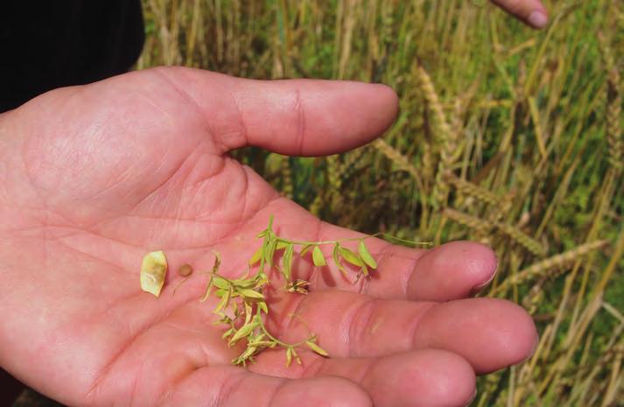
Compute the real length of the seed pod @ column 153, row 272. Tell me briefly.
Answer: I'd say 12 mm.
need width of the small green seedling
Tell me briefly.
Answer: Somewhere near 34 mm.
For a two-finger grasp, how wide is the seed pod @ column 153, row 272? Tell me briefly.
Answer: Somewhere near 7 mm.
